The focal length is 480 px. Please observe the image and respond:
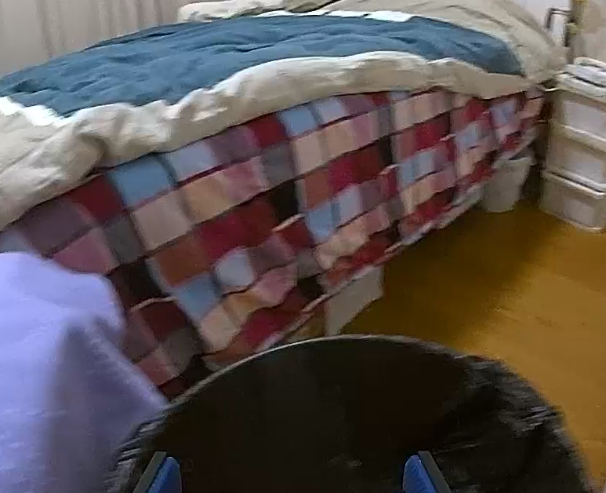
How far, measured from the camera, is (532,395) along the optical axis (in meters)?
0.263

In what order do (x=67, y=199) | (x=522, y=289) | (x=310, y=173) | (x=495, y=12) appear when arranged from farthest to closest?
(x=495, y=12) > (x=522, y=289) > (x=310, y=173) > (x=67, y=199)

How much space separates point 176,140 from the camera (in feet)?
1.806

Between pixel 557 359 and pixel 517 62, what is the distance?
0.810 metres

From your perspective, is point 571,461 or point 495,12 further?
point 495,12

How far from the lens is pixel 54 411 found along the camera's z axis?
8.77 inches

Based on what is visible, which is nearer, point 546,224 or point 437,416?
point 437,416

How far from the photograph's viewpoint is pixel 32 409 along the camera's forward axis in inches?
8.29

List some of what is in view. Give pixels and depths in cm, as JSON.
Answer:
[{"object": "black bin", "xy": [528, 433], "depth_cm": 25.1}]

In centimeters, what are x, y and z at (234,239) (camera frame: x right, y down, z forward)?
(-9.2, -1.0, 64.3)

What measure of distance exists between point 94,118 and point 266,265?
13.09 inches

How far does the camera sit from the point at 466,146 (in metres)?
1.125

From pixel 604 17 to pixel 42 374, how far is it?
2.000 meters

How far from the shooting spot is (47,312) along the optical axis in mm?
273

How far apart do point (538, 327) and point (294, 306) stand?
2.364 feet

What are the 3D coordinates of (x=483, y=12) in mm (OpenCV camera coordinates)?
(572, -783, 1367)

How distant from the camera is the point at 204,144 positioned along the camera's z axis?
1.917ft

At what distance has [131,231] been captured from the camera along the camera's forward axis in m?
0.523
